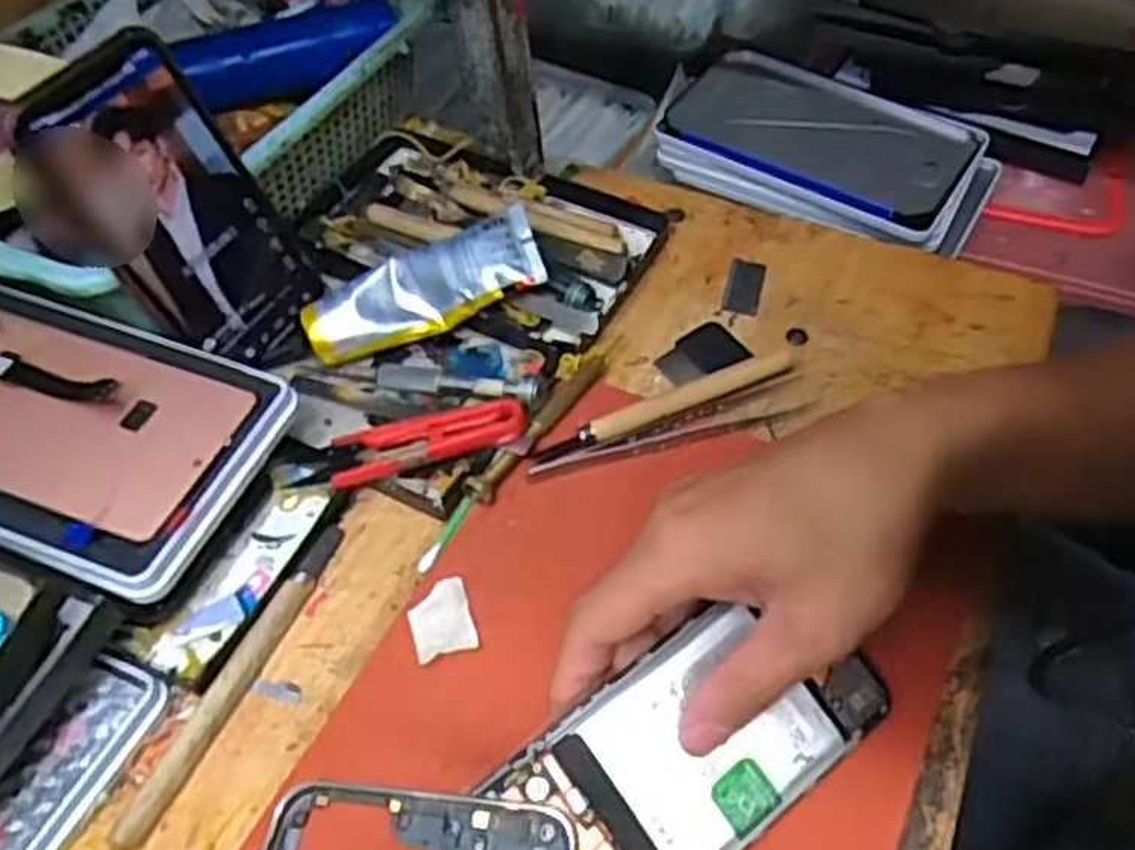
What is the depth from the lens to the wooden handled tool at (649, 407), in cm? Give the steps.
Opposite edges: (533, 458), (796, 356)
Actual size parallel to the image plane ≈ 13.1 cm
Apparent size = √((796 - 533)² + (458 - 356)²) = 282 px
Focal length ≈ 950 px
Distance from the camera = focal length · actual size / apparent size = 950 · 13.1 / 282 = 44.1 cm
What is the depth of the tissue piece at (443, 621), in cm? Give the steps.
Opposite edges: (440, 579), (460, 653)
Actual size parallel to the image plane ≈ 3.0 cm
Apparent size = √((460 - 440)² + (653 - 579)²) = 77 px
Distance from the camera = focal length · actual size / apparent size = 950 · 3.0 / 77 = 37.0 cm
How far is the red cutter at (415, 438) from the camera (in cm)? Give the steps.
Opposite edges: (277, 481), (525, 410)
Actual size parallel to the image plane ≈ 11.3 cm
Apparent size = √((525 - 277)² + (481 - 410)²) = 258 px
Distance from the camera = focal length · actual size / apparent size = 950 · 11.3 / 258 = 41.6 cm
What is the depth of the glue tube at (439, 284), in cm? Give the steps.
Opposite edges: (309, 344), (537, 244)
Actual size parallel to the image plane ≈ 12.0 cm
Apparent size = √((537 - 309)² + (344 - 244)²) = 249 px
Distance from the camera = focal length · actual size / apparent size = 950 · 12.0 / 249 = 45.8 cm
